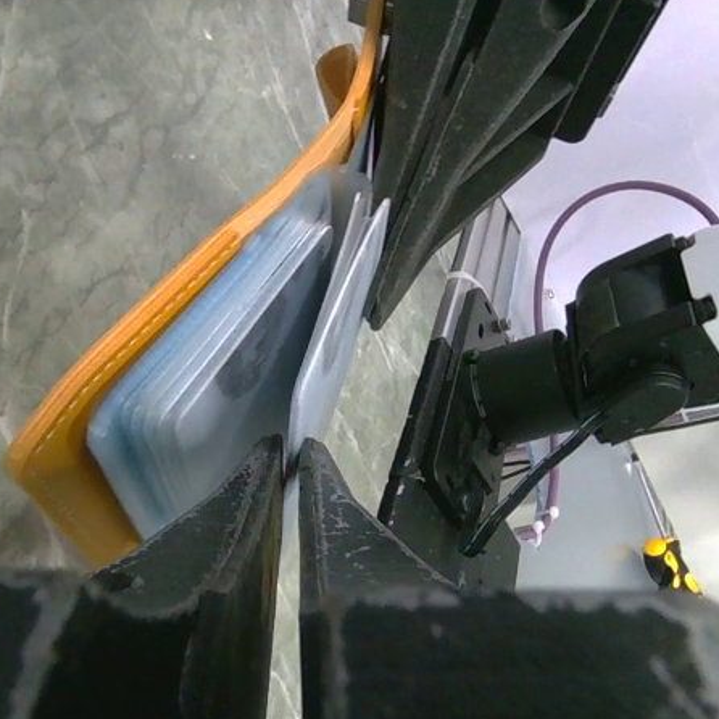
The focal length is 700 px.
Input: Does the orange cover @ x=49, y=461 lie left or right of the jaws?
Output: left
